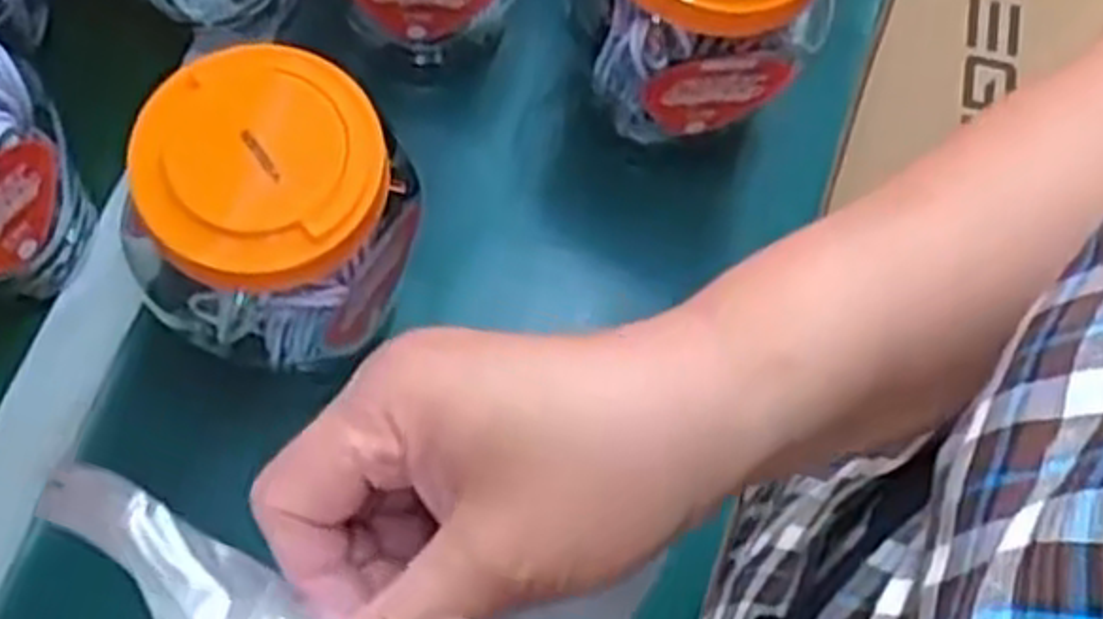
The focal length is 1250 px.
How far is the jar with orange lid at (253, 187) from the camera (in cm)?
51.3
